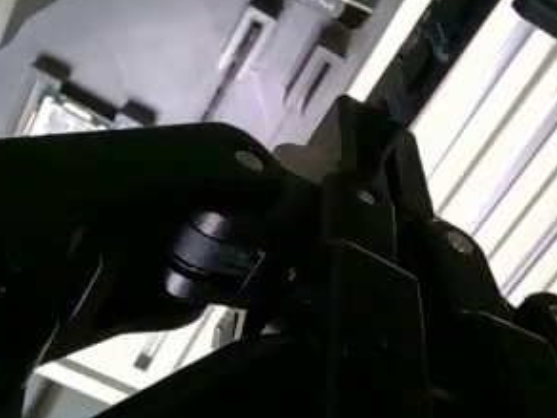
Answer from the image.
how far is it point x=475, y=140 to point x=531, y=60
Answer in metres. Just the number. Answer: 0.049
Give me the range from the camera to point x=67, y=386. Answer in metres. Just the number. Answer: 0.498
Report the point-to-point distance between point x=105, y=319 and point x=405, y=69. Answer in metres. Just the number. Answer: 0.086
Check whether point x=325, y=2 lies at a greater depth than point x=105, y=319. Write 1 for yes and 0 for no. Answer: 1
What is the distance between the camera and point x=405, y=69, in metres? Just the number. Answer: 0.155
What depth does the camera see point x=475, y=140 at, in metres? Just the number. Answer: 0.378
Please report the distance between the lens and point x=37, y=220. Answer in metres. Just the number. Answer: 0.084
